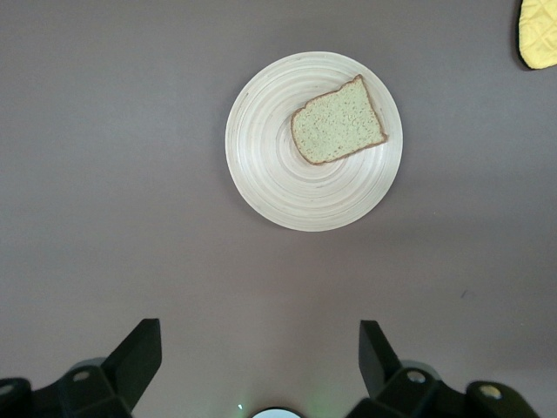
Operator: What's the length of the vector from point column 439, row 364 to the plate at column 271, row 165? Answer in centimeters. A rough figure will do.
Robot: 53
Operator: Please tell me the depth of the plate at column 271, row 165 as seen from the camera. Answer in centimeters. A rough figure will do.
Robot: 61
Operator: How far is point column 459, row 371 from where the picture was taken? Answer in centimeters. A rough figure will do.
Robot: 69
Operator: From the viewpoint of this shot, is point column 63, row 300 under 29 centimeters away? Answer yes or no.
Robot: no
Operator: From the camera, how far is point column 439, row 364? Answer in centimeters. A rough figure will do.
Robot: 69
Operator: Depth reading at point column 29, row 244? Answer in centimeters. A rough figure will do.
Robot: 66
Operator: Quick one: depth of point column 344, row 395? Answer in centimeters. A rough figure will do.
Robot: 71
